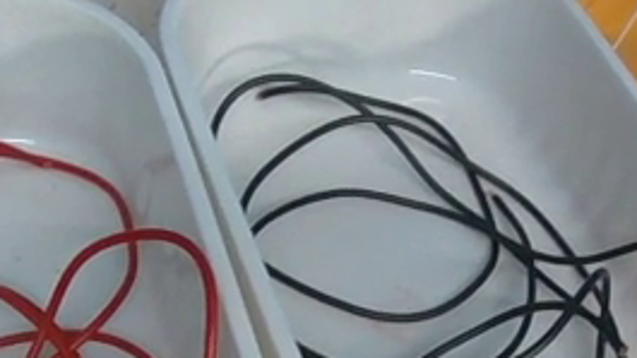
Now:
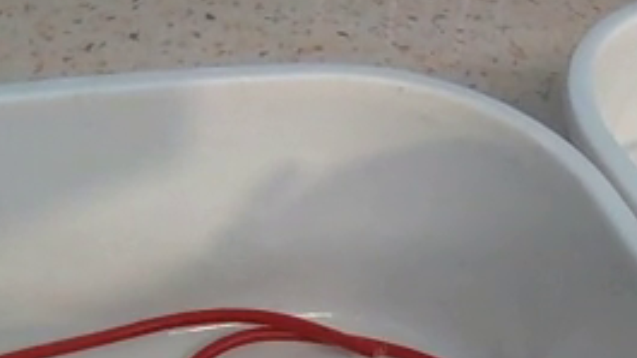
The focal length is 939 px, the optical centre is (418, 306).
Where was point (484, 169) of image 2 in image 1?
[103, 54]
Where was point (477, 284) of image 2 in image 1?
[110, 127]
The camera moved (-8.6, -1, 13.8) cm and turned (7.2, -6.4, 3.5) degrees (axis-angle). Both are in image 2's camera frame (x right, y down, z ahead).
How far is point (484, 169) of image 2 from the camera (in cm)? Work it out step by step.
In image 1: (103, 54)
Lens distortion: small
With the camera's turn undone = (103, 54) rotated by (-7.2, 6.4, -3.5) degrees = (212, 198)
Shift in x = 212 - 484 = -272 px
Pixels from centre = 212 - 418 = -206 px
Depth = (focal length * move right - pixels from centre * move ahead) / shift = (939 * (-8.6) - (-206) * 13.8) / (-272) = (-8075.4 - (-2842.8)) / (-272) = -5232.6 / (-272) = 19.2 cm
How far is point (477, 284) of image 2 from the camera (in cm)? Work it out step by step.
In image 1: (110, 127)
Lens distortion: small
With the camera's turn undone = (110, 127) rotated by (-7.2, 6.4, -3.5) degrees = (220, 266)
Shift in x = 220 - 477 = -257 px
Pixels from centre = 220 - 418 = -198 px
Depth = (focal length * move right - pixels from centre * move ahead) / shift = (939 * (-8.6) - (-198) * 13.8) / (-257) = (-8075.4 - (-2732.4)) / (-257) = -5343 / (-257) = 20.8 cm
